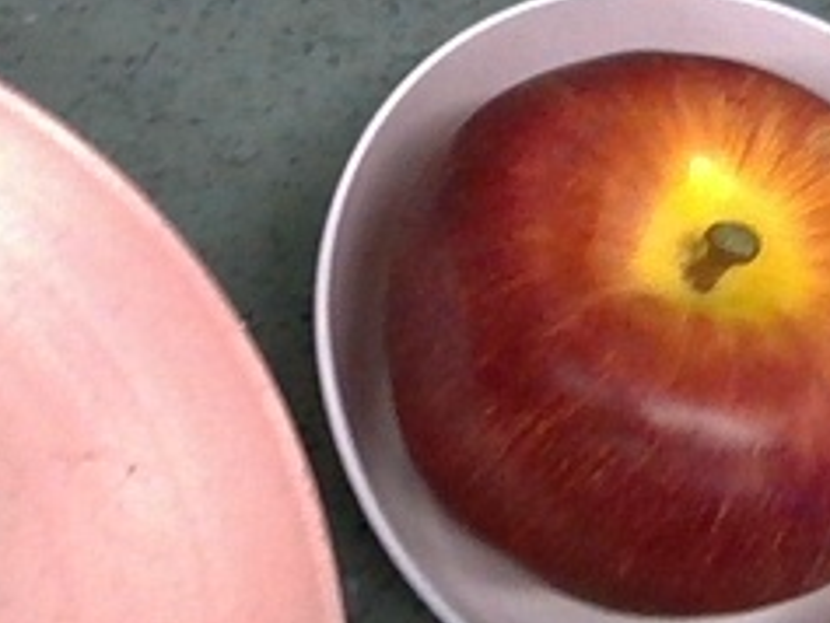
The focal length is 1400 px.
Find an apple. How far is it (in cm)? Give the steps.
Position in the image: (670, 344)
Opposite edges: (668, 54), (668, 614)
Size in pixels = 614 - 54 = 560 px
True size ≈ 7.6 cm
Distance from the camera = focal length × true size / size in pixels = 1400 × 7.6 / 560 = 19.0 cm
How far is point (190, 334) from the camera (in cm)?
21.4
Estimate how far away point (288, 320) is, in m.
0.243
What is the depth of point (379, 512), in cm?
18.5
